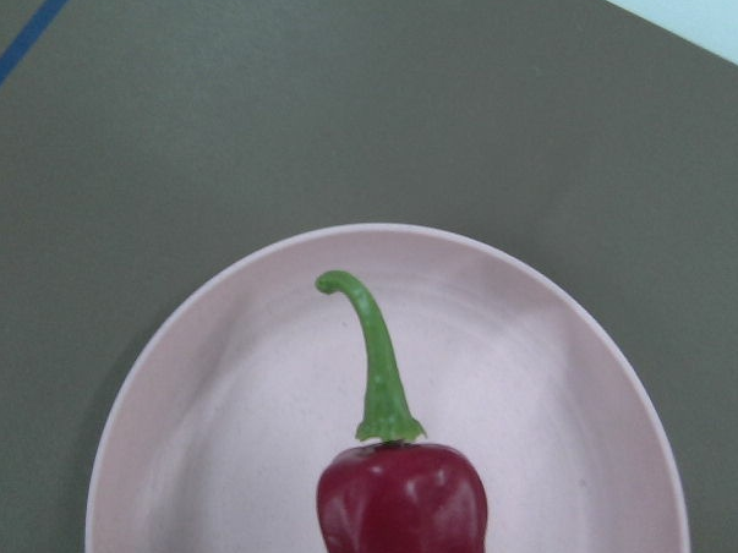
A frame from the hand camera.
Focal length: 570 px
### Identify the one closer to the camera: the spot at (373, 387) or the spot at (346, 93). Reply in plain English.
The spot at (373, 387) sits closer.

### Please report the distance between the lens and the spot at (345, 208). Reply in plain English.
Depth: 24.3 centimetres.

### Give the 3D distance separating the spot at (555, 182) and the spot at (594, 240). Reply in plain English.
It comes to 2.9 centimetres.

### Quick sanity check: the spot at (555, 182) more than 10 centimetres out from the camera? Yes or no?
yes

